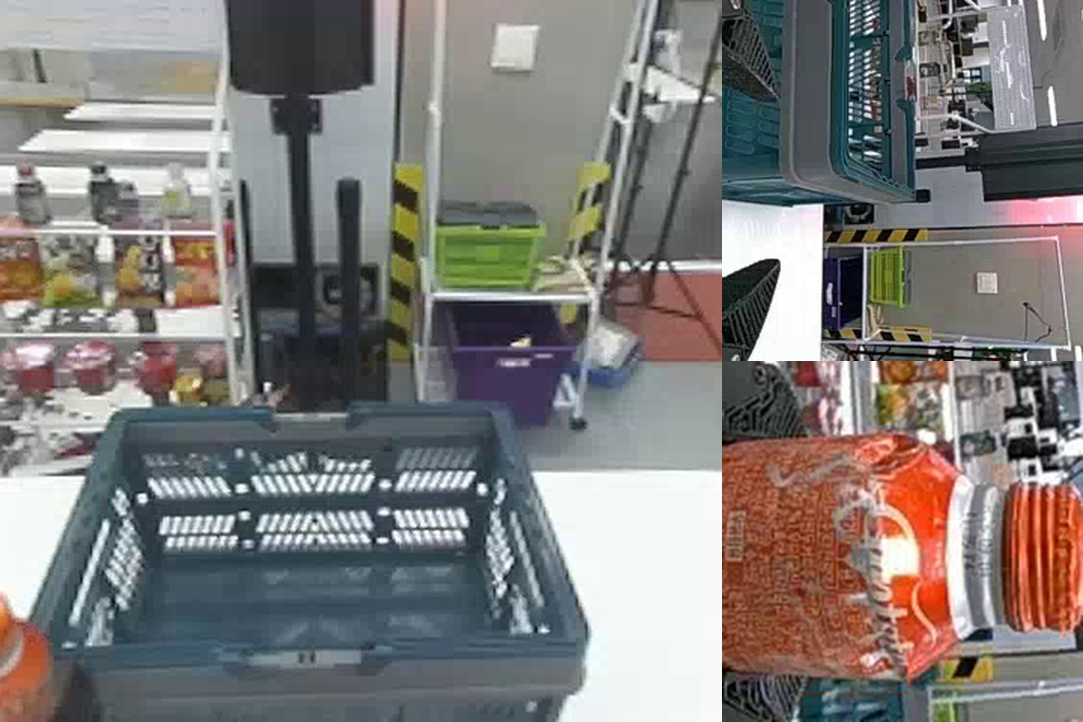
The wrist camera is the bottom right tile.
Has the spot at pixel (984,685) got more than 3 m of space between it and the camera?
No

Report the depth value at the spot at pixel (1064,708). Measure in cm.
209.0 cm

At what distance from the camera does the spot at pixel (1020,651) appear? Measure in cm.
218.3 cm

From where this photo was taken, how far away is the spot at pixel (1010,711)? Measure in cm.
217.2 cm

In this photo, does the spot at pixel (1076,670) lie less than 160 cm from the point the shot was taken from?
No

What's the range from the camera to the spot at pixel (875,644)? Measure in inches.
4.8 in

